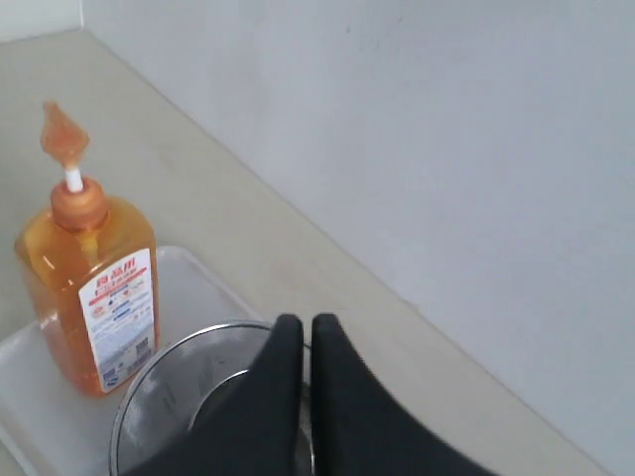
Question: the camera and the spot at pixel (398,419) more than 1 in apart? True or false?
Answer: True.

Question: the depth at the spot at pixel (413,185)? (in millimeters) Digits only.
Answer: 567

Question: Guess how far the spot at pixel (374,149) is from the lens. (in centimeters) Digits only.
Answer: 58.7

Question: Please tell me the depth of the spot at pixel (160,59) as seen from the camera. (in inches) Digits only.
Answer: 33.5

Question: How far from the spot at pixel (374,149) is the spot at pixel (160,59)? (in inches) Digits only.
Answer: 18.5

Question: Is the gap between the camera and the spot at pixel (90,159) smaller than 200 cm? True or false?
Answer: True.

